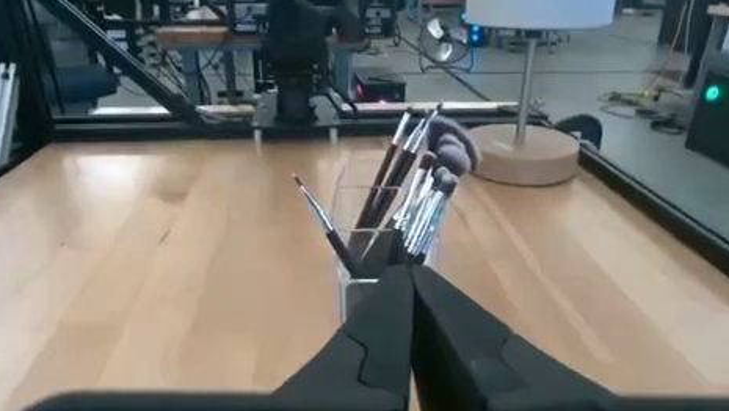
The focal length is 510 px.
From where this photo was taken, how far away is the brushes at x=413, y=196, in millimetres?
336 millimetres
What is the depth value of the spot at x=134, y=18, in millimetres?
2104 millimetres
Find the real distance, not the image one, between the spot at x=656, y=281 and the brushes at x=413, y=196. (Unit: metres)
0.248 metres
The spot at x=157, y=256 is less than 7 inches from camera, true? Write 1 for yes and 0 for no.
0
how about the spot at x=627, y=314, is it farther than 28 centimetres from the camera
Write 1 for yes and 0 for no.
1
